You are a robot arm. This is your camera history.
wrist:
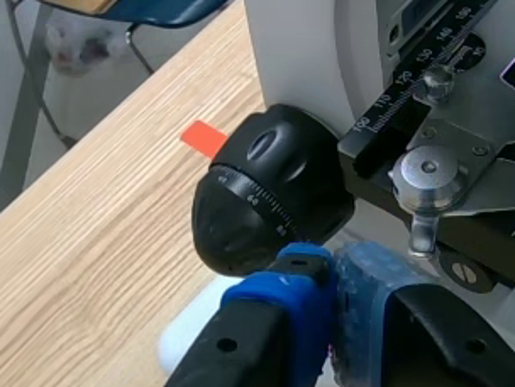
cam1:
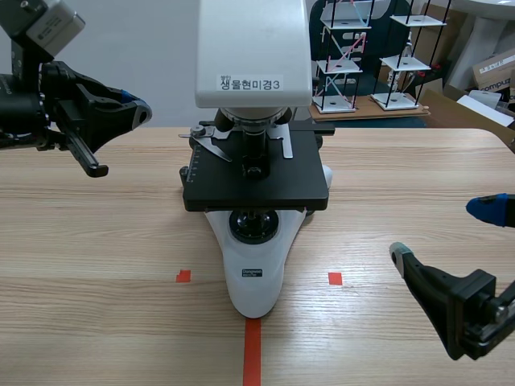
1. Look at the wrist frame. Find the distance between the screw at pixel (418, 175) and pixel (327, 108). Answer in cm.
7.4 centimetres
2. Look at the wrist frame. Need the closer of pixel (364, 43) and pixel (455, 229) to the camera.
Pixel (455, 229)
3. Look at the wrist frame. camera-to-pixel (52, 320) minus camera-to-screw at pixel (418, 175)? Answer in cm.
24.1 centimetres
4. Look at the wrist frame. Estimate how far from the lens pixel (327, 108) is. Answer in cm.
22.4 centimetres
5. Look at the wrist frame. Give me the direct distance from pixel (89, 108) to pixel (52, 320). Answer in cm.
126.1 centimetres
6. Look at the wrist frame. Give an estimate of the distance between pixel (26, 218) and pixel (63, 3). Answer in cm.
75.1 centimetres
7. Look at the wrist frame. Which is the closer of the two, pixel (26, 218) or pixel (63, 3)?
Pixel (26, 218)
